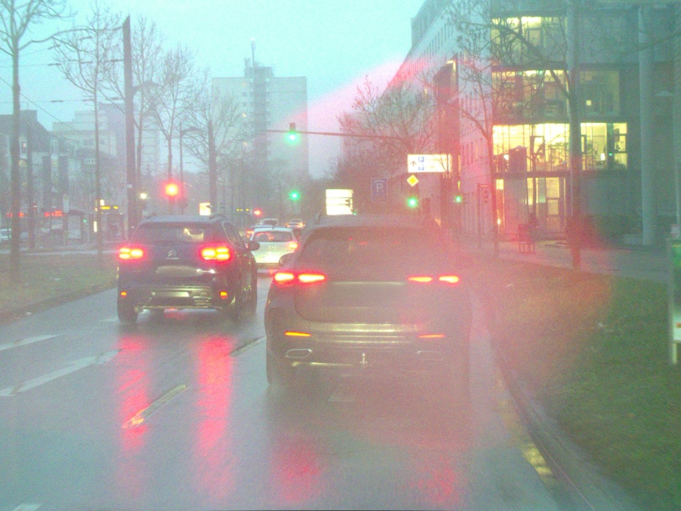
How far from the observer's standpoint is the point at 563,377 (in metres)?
12.6

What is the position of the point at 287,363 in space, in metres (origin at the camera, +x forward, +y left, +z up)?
(12.33, 0.45, -0.91)

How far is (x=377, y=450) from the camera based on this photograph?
1220 centimetres

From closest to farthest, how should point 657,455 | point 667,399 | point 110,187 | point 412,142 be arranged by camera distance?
1. point 657,455
2. point 667,399
3. point 110,187
4. point 412,142

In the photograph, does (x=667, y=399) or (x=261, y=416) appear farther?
(x=261, y=416)

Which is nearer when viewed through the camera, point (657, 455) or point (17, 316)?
point (657, 455)

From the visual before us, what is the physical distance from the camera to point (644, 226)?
6616cm

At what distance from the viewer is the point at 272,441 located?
40.0ft

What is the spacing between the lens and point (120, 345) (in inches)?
828

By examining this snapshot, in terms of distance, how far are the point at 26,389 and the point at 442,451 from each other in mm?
3903

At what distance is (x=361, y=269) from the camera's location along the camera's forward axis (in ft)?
40.3

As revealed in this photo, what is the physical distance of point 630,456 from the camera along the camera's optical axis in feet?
27.7

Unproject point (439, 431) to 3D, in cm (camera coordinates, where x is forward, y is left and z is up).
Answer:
(1222, -82, -146)

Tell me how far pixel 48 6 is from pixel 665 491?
25.5 m

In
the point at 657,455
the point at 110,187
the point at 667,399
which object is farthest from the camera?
the point at 110,187

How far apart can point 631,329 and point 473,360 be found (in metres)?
4.74

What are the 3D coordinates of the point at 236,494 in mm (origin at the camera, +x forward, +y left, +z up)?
(12160, 863, -1977)

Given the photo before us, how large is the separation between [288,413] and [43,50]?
794 inches

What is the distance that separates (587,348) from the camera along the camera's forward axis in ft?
47.4

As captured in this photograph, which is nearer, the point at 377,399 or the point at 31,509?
the point at 31,509

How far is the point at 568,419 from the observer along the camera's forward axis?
10.3 meters

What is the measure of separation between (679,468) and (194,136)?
62.7m

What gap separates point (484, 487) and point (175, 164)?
10.2 m
